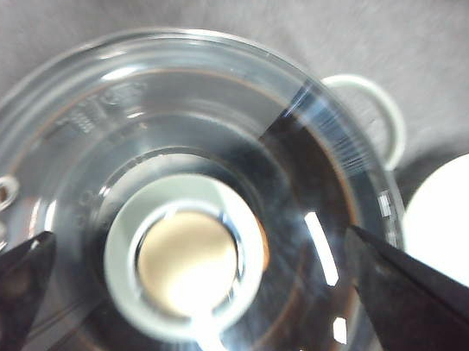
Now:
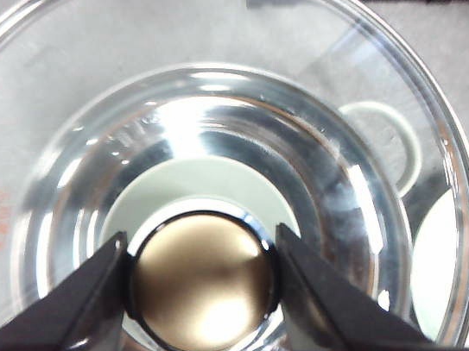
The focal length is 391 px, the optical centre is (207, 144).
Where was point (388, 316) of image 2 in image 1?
on the gripper
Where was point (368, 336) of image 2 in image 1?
on the gripper
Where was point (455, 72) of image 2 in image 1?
[432, 55]
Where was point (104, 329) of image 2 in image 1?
on the gripper
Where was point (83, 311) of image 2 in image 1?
on the gripper
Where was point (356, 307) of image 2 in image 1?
on the gripper
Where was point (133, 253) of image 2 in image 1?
moved
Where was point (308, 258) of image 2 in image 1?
on the gripper
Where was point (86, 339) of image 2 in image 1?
on the gripper
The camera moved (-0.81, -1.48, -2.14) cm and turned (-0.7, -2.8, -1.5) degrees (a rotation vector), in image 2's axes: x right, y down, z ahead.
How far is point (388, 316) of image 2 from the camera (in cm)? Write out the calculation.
In image 1: it moves with the camera, so can't triangulate
Depth ≈ 7.9 cm
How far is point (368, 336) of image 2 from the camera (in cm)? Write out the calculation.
In image 1: it moves with the camera, so can't triangulate
Depth ≈ 7.3 cm
